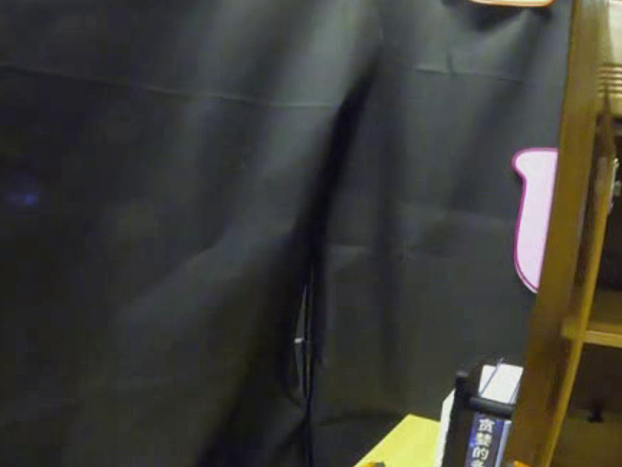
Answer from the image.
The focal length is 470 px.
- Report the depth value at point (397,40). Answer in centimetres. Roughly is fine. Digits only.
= 73
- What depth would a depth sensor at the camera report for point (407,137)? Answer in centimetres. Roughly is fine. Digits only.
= 76
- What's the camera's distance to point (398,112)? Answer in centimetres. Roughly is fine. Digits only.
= 75
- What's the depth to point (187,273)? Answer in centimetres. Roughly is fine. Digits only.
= 52
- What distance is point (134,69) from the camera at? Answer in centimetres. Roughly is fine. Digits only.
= 45
